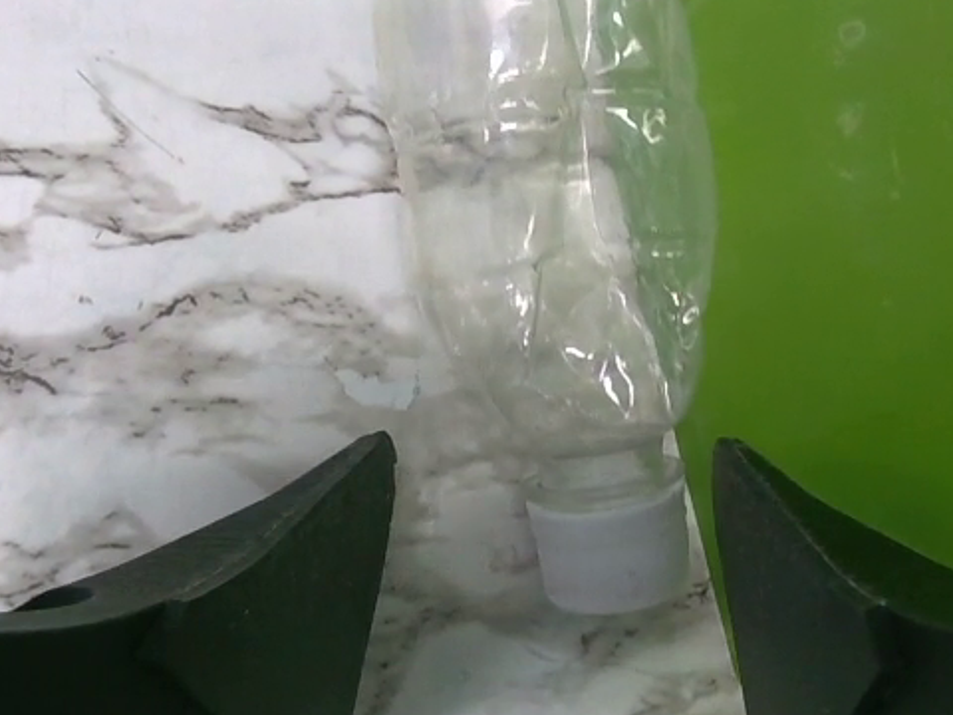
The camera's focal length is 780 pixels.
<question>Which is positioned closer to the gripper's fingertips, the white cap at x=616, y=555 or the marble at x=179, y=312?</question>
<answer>white cap</answer>
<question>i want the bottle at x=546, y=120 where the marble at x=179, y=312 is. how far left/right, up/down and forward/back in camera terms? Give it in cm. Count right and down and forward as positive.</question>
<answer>-6.8, 3.1, 1.4</answer>
